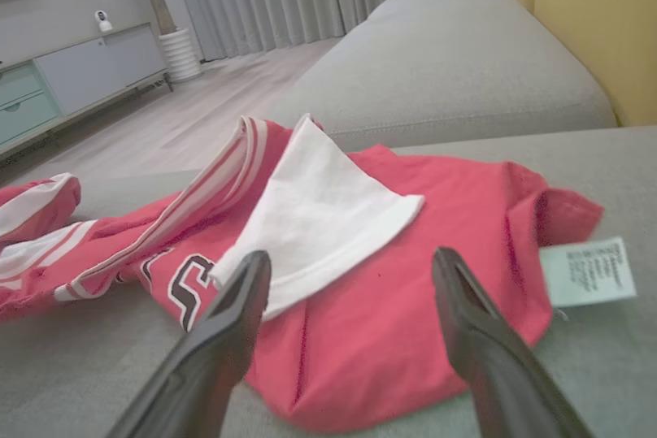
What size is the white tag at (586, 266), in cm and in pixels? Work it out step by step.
Physical size: about 2.6 cm
Endpoints: (583, 243), (592, 303)
Size in the image = sqrt((592 - 583)^2 + (303 - 243)^2) = 61 px
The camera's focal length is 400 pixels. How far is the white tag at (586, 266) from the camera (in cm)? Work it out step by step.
Distance = focal length * physical size / size in the image = 400 * 2.6 / 61 = 17.0 cm
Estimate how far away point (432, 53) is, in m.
0.71
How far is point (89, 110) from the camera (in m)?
2.35
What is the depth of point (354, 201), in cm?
26.1
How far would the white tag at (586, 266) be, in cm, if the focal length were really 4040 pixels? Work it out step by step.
Distance = focal length * physical size / size in the image = 4040 * 2.6 / 61 = 172.2 cm
